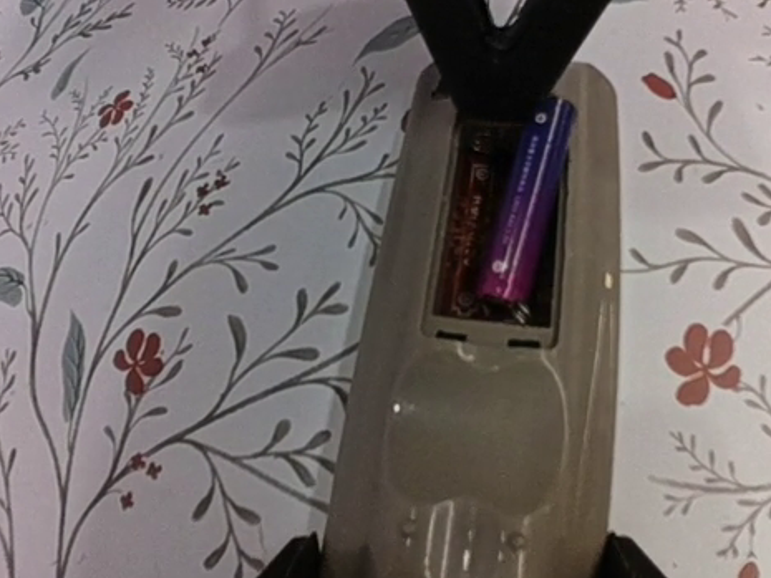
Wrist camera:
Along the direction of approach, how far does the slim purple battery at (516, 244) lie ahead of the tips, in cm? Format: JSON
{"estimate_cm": 3.3}
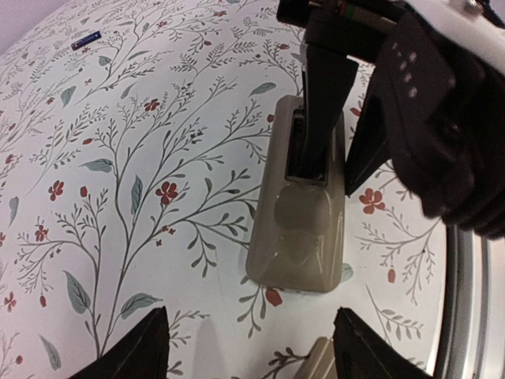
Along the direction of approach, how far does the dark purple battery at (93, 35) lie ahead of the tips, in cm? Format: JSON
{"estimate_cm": 28.1}
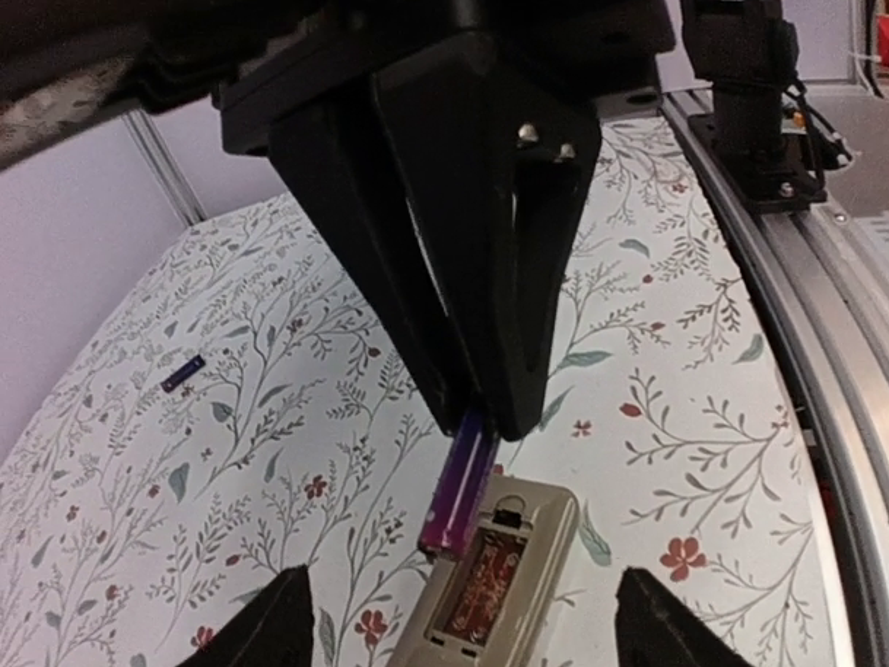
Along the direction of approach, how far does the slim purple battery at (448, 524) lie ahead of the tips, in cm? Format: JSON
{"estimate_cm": 0.6}
